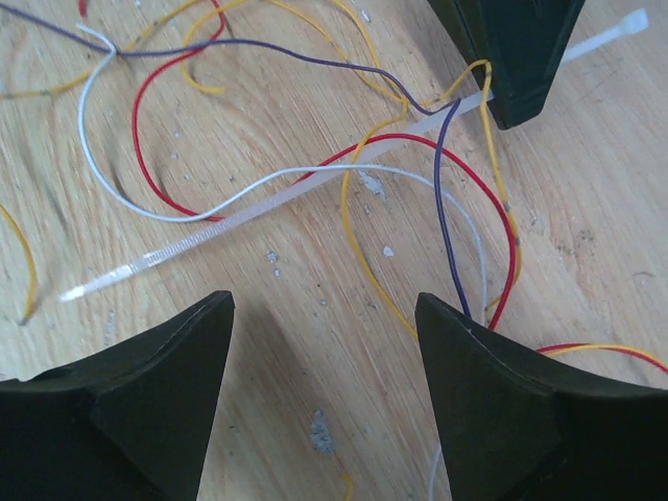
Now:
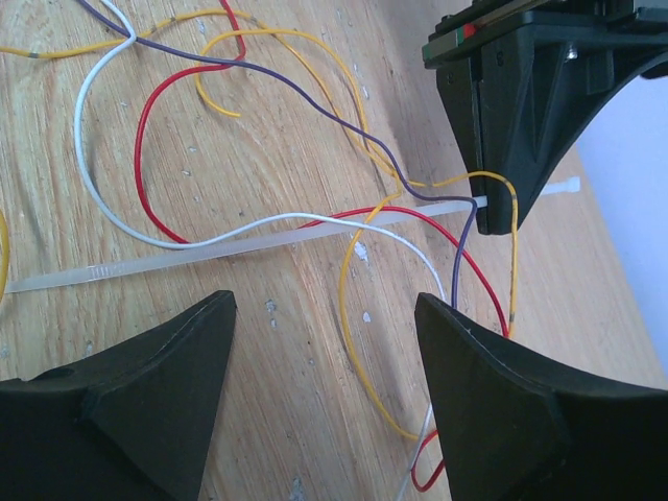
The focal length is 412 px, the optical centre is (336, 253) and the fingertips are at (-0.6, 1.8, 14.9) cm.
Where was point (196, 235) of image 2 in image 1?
[190, 208]
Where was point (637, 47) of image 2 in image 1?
out of view
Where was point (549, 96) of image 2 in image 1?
out of view
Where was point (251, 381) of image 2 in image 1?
[259, 327]
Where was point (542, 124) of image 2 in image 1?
out of view
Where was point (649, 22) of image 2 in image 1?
out of view
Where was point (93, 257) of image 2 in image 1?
[104, 244]
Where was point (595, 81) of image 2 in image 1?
out of view
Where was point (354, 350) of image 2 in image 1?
[375, 285]
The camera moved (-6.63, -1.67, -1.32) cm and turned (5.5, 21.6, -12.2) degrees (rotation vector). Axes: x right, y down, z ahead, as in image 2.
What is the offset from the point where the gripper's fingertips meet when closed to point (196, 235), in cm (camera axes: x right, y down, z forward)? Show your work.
In image 1: (190, 208)
Lens distortion: small
With the camera's turn undone = (190, 208) rotated by (-5.5, -21.6, 12.2) degrees = (-6, 186)
Shift in x = -6 - 196 = -202 px
Pixels from centre = -6 - 336 = -342 px
Depth = (focal length * move right - pixels from centre * move ahead) / shift = (412 * (-6.63) - (-342) * (-1.32)) / (-202) = (-2731.56 - 451.44) / (-202) = -3183 / (-202) = 15.8 cm
Right of the camera = (x - centre x) * depth / focal length = (196 - 336) * 15.8 / 412 = -5.4 cm
Down from the camera = (y - centre y) * depth / focal length = (235 - 253) * 15.8 / 412 = -0.7 cm
From the fingertips = (right, down, depth) - fingertips = (-5.4, -0.7, 15.8) - (-0.6, 1.8, 14.9) = (-4.8, -2.5, 0.9) cm
Between the fingers? no
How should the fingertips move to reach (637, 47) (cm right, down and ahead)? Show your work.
In image 1: out of view, so can't triangulate
Depth ~ 18.2 cm
Right of the camera ~ 13.5 cm
Down from the camera ~ -9.2 cm
From the fingertips = (right, down, depth) - fingertips = (13.5, -9.2, 18.2) - (-0.6, 1.8, 14.9) = (14.1, -11.0, 3.3) cm
Between the fingers? no
